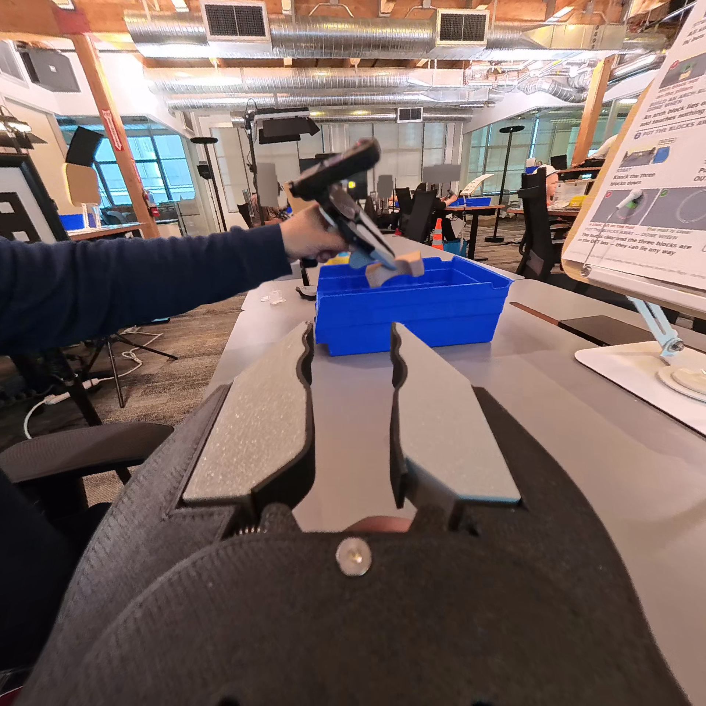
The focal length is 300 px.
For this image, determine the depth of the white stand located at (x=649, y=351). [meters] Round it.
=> Approximately 0.42 meters
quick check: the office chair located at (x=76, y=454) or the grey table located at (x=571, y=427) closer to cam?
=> The grey table
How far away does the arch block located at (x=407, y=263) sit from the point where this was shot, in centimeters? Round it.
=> Approximately 47 centimeters
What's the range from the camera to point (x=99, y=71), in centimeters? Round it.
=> Approximately 358 centimeters
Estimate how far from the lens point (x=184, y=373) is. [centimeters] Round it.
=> Approximately 196 centimeters
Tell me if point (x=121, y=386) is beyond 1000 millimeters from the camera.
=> Yes
